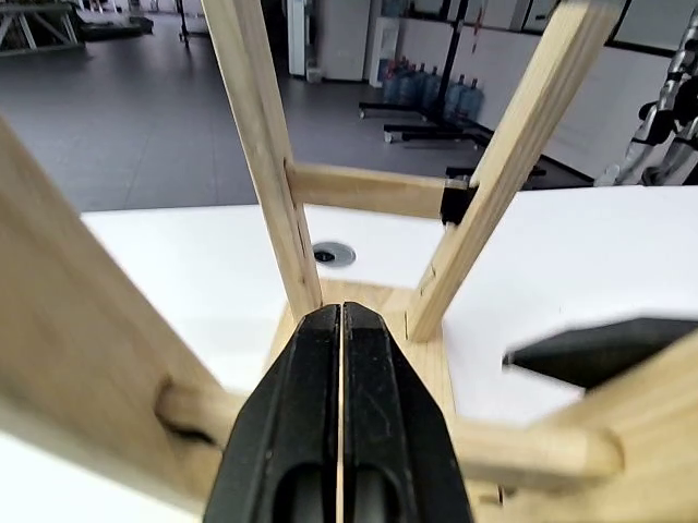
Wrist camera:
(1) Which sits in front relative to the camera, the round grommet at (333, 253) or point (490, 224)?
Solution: point (490, 224)
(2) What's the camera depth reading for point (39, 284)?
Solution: 2.6 inches
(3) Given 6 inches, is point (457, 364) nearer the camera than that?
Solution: nope
